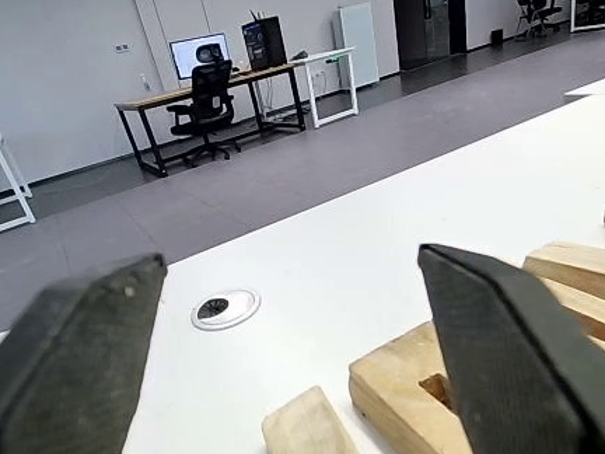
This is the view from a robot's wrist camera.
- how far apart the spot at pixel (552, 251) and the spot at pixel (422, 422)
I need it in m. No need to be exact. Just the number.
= 0.17
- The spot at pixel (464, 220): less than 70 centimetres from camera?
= yes
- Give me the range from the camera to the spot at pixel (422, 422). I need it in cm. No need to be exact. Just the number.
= 19
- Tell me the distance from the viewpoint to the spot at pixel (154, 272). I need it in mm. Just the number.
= 91
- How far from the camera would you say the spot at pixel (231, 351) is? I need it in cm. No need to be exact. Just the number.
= 30
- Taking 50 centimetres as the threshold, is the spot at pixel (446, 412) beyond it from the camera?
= no
